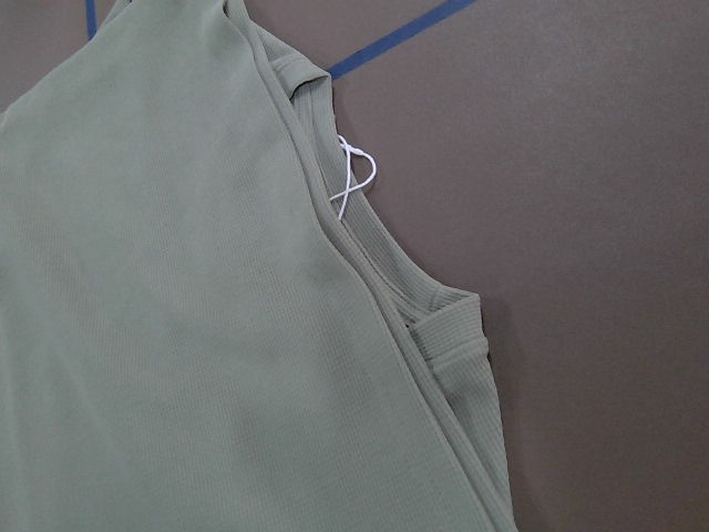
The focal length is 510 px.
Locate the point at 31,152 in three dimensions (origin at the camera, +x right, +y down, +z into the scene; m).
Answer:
(-0.256, -0.088, 0.404)

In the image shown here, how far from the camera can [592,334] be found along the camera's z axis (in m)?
0.212

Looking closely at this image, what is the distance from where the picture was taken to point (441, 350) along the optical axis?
0.759ft

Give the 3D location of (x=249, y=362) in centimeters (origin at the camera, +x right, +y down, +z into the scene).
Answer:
(-5.7, 5.3, 27.4)

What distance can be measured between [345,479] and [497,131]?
7.17 inches

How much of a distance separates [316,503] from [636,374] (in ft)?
0.497

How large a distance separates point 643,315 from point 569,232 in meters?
0.045

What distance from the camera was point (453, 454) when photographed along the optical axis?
219 mm

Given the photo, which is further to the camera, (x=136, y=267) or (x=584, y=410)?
(x=136, y=267)

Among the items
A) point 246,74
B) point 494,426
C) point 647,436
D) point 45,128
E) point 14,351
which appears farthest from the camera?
point 45,128

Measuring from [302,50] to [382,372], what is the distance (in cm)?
20.5

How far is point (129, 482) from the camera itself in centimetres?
28.7

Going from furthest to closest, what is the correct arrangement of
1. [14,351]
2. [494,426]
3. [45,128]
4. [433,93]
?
[45,128] > [14,351] > [433,93] > [494,426]

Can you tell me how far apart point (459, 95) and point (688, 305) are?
14.5cm

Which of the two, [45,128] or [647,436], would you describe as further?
[45,128]

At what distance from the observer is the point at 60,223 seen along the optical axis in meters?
0.369

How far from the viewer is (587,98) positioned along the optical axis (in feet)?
0.782

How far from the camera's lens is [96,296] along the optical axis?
1.102 ft

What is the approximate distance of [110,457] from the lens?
297 millimetres

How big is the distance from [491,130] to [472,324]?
0.321 feet

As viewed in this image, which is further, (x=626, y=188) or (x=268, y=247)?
(x=268, y=247)

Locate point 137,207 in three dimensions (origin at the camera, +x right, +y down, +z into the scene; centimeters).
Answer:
(-14.5, -3.8, 34.1)

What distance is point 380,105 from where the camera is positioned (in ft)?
0.933
